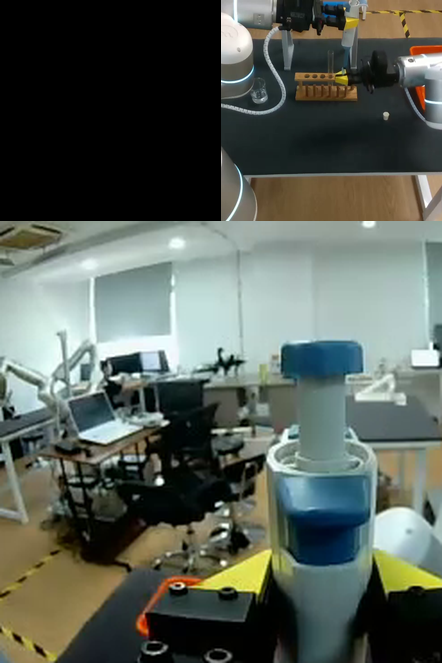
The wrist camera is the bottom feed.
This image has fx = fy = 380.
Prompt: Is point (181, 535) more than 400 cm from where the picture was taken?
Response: nope

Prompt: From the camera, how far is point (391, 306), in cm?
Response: 446.3 cm

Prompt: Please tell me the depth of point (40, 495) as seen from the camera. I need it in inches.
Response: 136.4 in

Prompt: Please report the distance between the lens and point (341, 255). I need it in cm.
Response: 449.5 cm

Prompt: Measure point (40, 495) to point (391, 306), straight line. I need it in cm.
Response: 478.4 cm

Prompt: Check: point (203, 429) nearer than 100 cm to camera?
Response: nope

